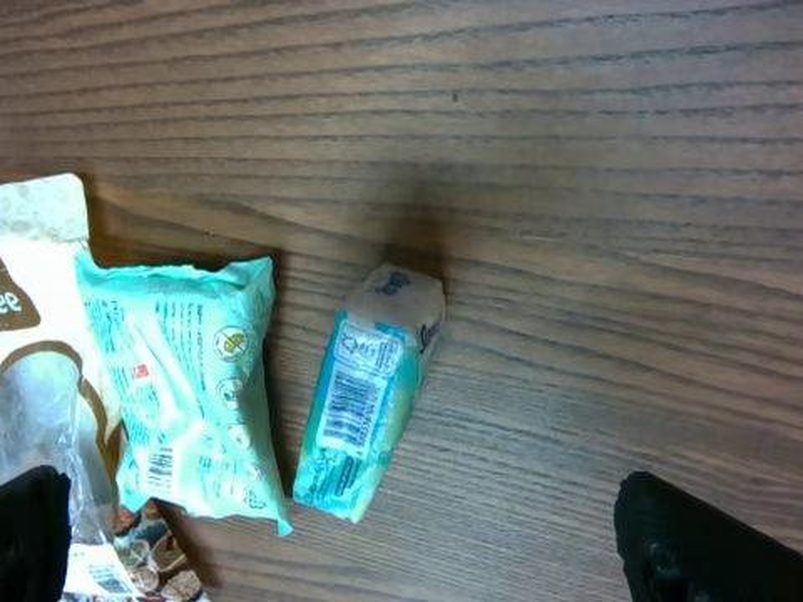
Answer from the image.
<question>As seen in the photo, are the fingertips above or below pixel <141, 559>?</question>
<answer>above</answer>
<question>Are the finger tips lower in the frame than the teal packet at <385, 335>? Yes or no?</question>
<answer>yes</answer>
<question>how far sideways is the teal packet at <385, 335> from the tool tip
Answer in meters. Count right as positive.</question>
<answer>+0.008</answer>
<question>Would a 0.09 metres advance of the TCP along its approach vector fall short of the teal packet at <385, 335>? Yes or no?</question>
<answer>no</answer>
